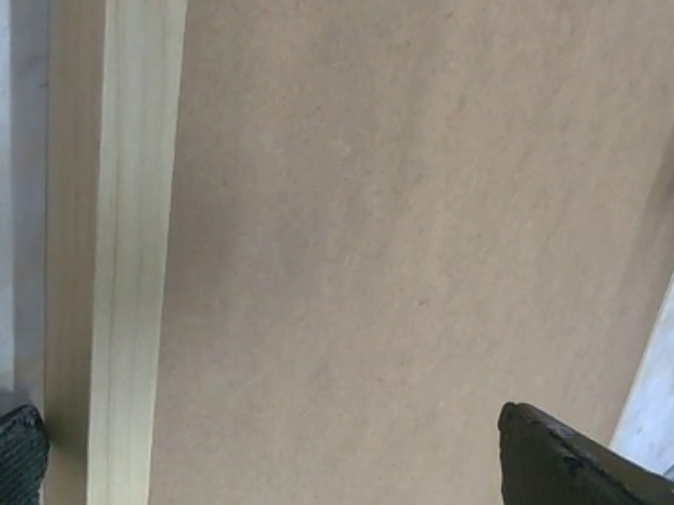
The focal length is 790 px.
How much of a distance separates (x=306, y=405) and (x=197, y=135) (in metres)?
0.083

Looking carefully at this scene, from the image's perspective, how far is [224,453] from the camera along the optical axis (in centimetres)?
17.8

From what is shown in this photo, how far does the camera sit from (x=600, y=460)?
11.4 centimetres

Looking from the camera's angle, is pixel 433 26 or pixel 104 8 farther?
pixel 433 26

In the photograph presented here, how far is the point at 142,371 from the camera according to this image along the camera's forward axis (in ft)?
0.470

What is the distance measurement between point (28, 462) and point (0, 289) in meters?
0.031

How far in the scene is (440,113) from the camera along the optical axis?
197mm

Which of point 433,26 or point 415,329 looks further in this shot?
point 415,329

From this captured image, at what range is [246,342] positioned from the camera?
6.71 inches

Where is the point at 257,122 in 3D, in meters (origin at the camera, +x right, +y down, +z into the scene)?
(-0.016, -0.024, 0.151)

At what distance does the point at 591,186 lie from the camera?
0.284 meters

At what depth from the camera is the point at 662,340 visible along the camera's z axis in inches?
18.99

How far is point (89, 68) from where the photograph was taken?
0.390 ft

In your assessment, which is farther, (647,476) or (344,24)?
(344,24)

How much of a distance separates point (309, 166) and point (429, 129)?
42 mm

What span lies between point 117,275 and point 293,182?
0.047 metres

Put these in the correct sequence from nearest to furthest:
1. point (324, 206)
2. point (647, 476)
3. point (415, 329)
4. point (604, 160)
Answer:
point (647, 476)
point (324, 206)
point (415, 329)
point (604, 160)

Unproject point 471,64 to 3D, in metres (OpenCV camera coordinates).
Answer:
(0.032, -0.045, 0.200)

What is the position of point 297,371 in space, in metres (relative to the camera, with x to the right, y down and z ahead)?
(-0.010, 0.029, 0.188)

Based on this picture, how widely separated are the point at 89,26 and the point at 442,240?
125 mm

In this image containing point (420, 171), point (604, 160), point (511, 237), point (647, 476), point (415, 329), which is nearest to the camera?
point (647, 476)

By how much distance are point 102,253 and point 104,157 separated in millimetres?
16

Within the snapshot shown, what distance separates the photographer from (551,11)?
0.222 meters
